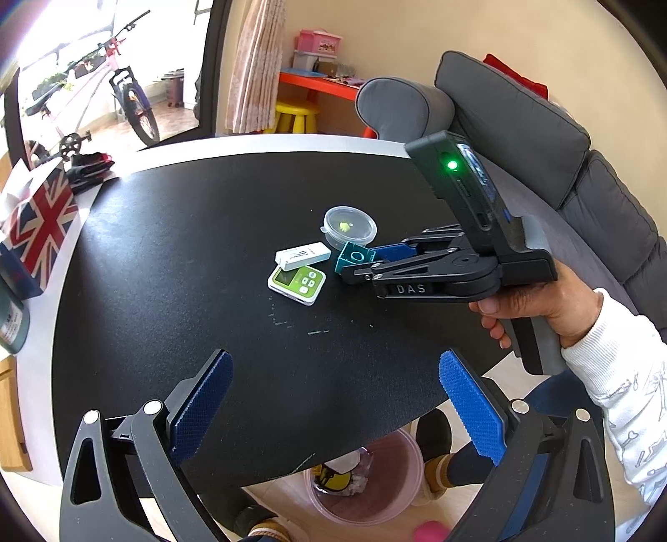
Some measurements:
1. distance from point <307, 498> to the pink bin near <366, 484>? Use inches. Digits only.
5.6
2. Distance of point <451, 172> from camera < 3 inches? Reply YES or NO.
NO.
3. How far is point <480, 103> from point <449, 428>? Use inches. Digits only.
48.0
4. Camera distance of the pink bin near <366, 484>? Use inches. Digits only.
18.3
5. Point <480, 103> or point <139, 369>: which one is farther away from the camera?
point <480, 103>
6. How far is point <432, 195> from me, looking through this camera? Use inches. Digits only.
17.1
